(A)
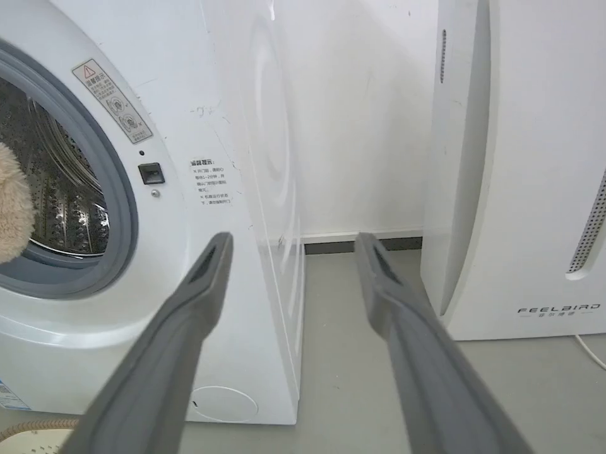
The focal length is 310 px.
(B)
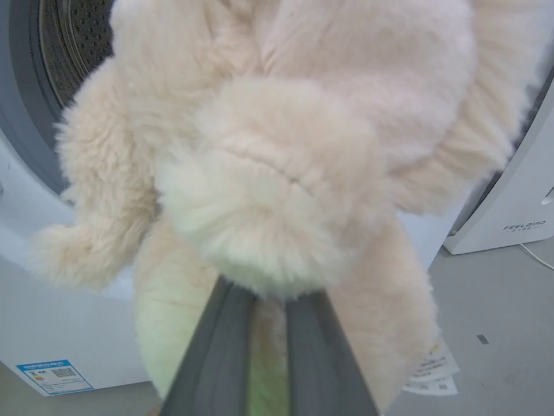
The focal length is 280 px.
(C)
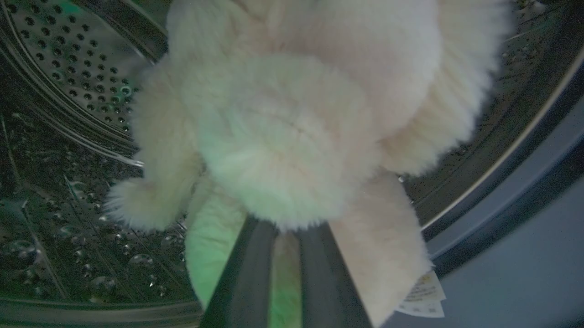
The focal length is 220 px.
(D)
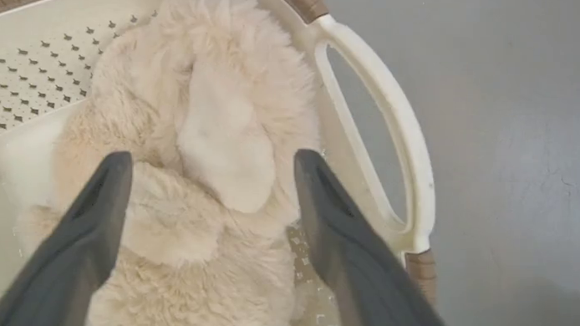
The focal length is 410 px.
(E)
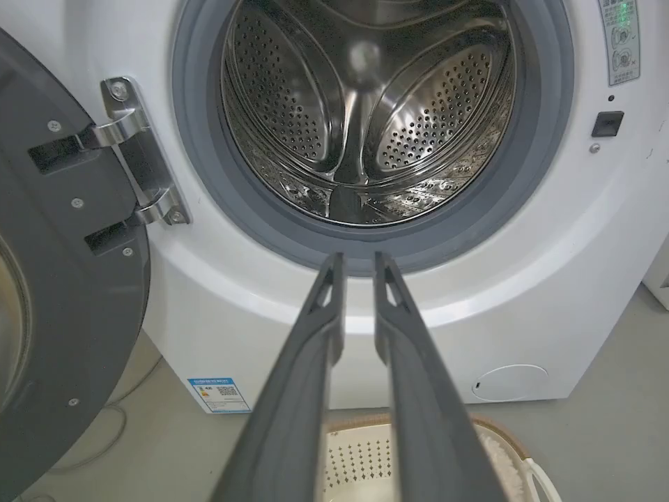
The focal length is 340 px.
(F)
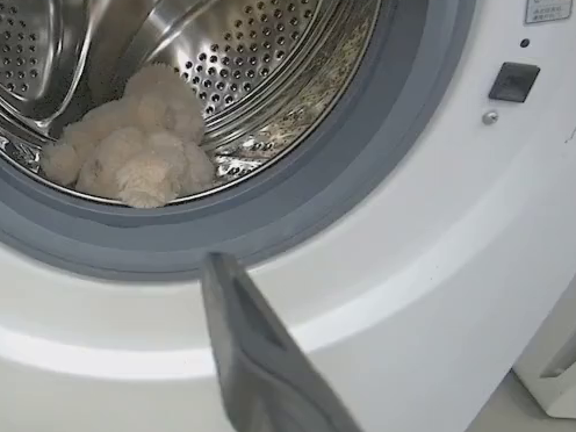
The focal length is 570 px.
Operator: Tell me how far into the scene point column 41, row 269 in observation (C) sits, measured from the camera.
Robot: 5.2 inches or so.
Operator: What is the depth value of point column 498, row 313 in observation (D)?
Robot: Roughly 15.5 inches.
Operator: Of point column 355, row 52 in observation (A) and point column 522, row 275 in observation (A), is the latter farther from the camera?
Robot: No.
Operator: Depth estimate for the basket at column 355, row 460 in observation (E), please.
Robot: Its depth is about 18.6 inches.
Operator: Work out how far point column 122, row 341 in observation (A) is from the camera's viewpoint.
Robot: It's 16.8 inches away.
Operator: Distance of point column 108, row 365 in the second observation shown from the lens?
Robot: The camera is 16.1 inches from point column 108, row 365 in the second observation shown.
